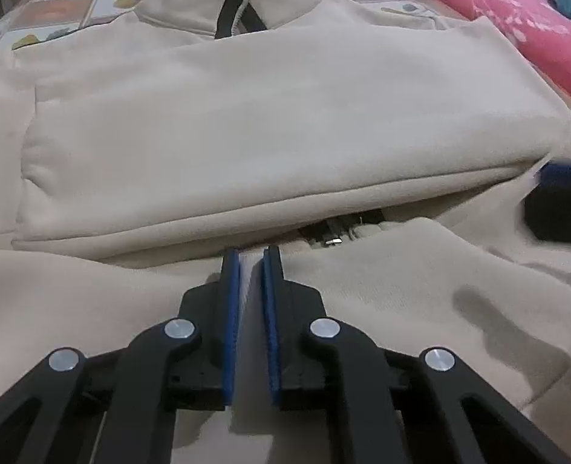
Is the spot at pixel (285, 336) nearer the camera than the spot at pixel (20, 208), or is it the reverse?
Answer: the spot at pixel (285, 336)
which of the spot at pixel (77, 91) and the spot at pixel (369, 330) does the camera see from farther away
Answer: the spot at pixel (77, 91)
How far from the camera would you say the spot at pixel (66, 377) is? Report lengths in meters.
Answer: approx. 0.061 m
So how far away from us is the spot at pixel (339, 143) in this picture? Report lengths in meters.
Answer: approx. 0.165 m
Estimate the real-world distance between the spot at pixel (66, 377) and the spot at pixel (369, 330). Report lengths in meters.
Answer: approx. 0.091 m
How far away does the spot at pixel (138, 238) sit from the point where this was shot? Report lengths in meters.
Answer: approx. 0.127 m
